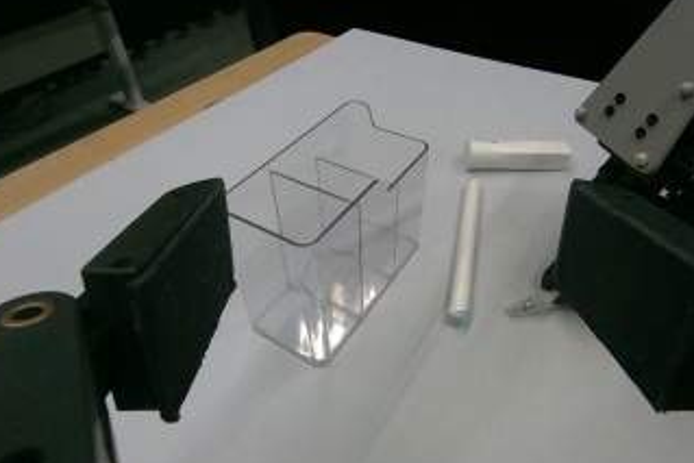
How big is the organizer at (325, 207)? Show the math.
Physical span ≈ 14.9 cm
Opposite edges: (250, 318), (388, 131)
Apparent span = √((388 - 250)² + (318 - 131)²) = 232 px
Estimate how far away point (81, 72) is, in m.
2.084
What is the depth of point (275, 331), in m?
0.285
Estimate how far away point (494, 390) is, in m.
0.268
